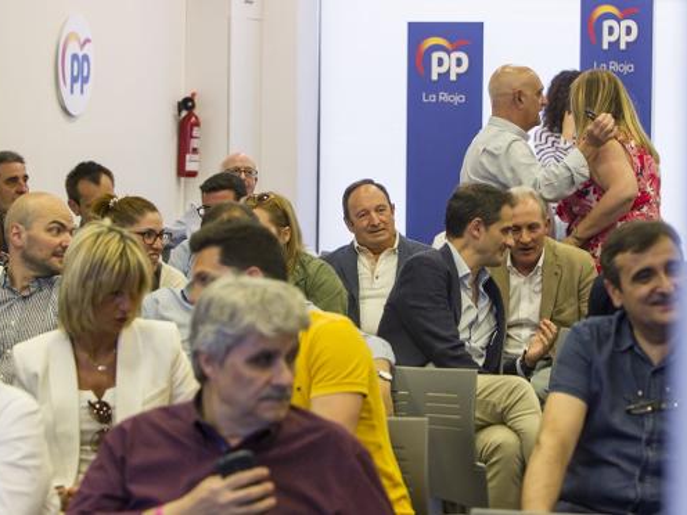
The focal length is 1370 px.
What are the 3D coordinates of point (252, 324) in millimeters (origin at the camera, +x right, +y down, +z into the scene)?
(-164, 122, 2489)

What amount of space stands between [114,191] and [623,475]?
211 inches

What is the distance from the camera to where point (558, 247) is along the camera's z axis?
18.9ft

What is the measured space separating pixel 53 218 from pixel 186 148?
532 cm

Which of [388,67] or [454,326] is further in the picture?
[388,67]

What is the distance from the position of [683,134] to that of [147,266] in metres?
2.59

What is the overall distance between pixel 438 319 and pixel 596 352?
1.81 m

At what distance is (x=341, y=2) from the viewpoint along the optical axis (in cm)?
1055

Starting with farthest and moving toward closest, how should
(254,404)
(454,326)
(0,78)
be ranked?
(0,78) → (454,326) → (254,404)

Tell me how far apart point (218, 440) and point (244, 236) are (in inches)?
29.8

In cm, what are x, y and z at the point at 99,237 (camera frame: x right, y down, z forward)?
(-61, -5, 344)

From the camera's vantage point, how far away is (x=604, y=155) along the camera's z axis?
6.18m

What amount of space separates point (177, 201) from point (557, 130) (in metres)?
3.42

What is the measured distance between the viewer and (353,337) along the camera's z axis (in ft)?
10.6

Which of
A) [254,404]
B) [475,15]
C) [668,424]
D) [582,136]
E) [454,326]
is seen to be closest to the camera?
[254,404]

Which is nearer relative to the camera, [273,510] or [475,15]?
[273,510]

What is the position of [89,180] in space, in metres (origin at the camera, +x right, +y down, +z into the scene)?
(-1.39, -0.42, 7.52)

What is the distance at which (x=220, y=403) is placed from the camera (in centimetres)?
256

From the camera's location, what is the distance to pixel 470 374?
441cm

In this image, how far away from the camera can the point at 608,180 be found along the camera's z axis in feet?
20.4

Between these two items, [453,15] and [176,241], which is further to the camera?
[453,15]

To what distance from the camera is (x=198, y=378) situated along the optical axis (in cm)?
263

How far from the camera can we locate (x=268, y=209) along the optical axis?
16.7 feet
